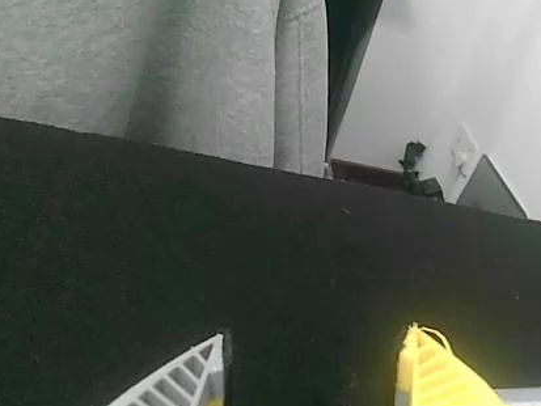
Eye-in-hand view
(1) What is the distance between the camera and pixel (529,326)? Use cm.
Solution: 37.6 centimeters.
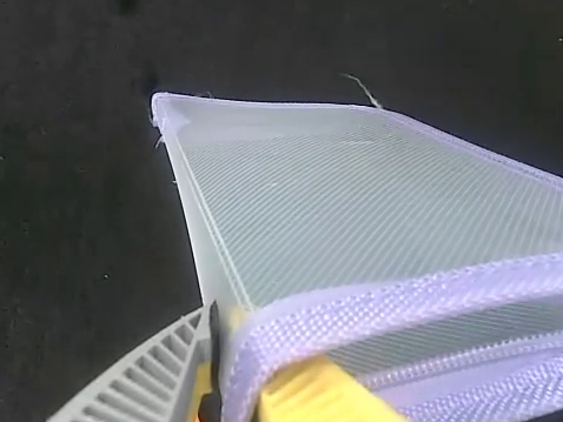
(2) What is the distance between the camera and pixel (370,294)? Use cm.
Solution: 11.3 centimeters.
